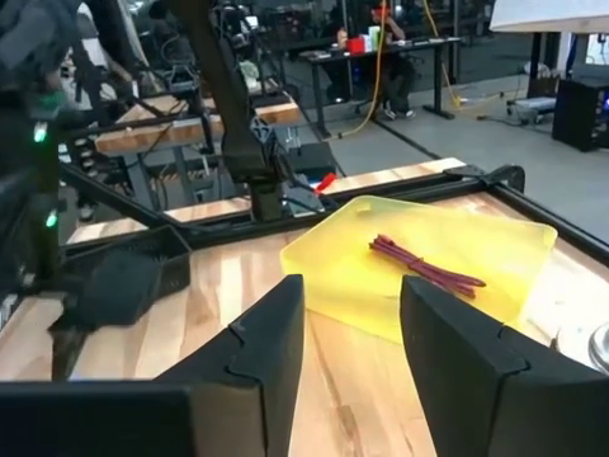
* **the magenta sticks at (425,265) range from camera:** 0.49 meters
* **the spot at pixel (437,358) distance from the magenta sticks at (425,265):** 0.43 meters
* **distance camera to the spot at pixel (458,100):** 4.49 meters
* **the spot at pixel (550,123) distance from lens:** 3.62 meters
* **camera range to the spot at pixel (71,140):** 1.65 meters
* **sensor-to-spot at pixel (445,52) distance:** 4.59 meters
* **the spot at pixel (437,358) vs the spot at pixel (523,156) nearer camera:** the spot at pixel (437,358)
* **dist the spot at pixel (445,52) to the spot at pixel (249,361):** 5.21 meters
